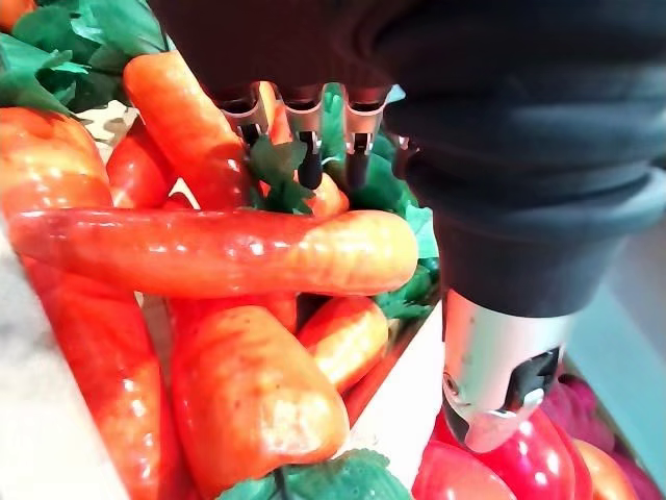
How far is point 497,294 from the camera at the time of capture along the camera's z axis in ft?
0.244

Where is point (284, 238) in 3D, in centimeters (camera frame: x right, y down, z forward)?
(-2.5, -0.9, 13.7)

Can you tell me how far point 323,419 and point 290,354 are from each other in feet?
0.093

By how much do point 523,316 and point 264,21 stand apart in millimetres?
87

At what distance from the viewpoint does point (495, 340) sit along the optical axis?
0.083 m

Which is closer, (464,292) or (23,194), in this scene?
(464,292)

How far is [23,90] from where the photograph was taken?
0.156 m

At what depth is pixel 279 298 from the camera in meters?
0.153

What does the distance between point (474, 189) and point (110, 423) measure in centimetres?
15.9

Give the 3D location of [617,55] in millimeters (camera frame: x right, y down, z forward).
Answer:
(36, -27, 41)

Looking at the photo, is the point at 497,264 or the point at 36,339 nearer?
the point at 497,264

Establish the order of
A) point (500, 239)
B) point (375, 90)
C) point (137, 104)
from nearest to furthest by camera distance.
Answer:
point (500, 239)
point (375, 90)
point (137, 104)

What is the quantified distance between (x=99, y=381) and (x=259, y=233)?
0.091m

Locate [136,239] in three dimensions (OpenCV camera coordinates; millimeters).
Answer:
(-80, -8, 123)

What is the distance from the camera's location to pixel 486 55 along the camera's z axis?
0.047m

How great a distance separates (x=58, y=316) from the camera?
0.135 metres

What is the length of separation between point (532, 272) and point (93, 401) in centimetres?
16.4

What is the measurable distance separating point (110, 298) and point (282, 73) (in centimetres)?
13.2

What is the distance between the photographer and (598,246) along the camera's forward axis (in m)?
0.062

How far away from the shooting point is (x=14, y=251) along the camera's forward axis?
4.95 inches

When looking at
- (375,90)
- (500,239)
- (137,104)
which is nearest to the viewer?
(500,239)

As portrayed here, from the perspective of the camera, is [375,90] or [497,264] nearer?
[497,264]

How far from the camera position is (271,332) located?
0.138 metres
